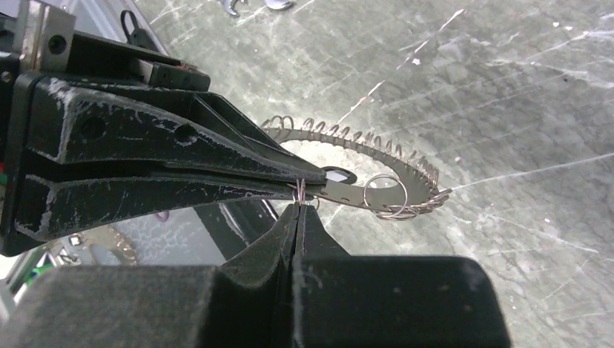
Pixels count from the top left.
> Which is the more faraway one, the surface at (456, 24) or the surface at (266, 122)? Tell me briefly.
The surface at (266, 122) is more distant.
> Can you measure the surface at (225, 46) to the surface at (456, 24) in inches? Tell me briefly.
They're about 11.6 inches apart.
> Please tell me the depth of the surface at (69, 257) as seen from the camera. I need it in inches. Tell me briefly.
27.6 inches from the camera.
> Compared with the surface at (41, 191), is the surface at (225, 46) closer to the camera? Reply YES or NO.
NO
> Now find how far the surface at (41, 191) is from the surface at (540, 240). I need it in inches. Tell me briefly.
Close to 14.7 inches.
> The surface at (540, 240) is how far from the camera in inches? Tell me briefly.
12.0 inches or so.
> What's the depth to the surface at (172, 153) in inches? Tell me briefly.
4.9 inches.
